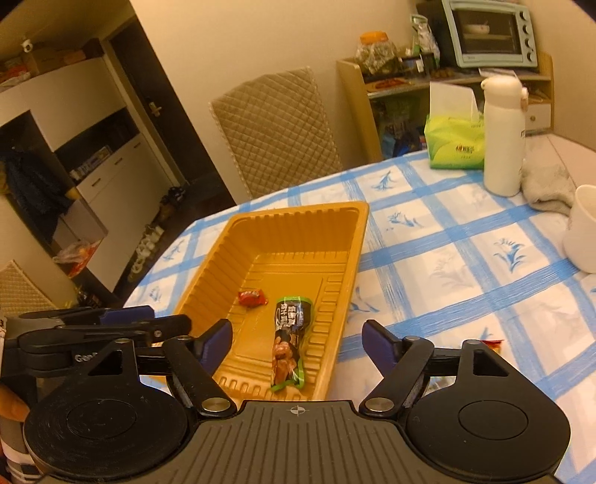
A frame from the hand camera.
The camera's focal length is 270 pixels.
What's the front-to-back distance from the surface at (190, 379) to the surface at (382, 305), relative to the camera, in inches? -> 9.4
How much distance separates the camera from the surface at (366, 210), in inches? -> 12.9
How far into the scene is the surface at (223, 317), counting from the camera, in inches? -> 14.4
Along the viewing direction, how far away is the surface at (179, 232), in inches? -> 91.0
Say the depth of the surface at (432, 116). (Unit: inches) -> 16.5
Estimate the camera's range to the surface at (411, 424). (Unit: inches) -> 1.9
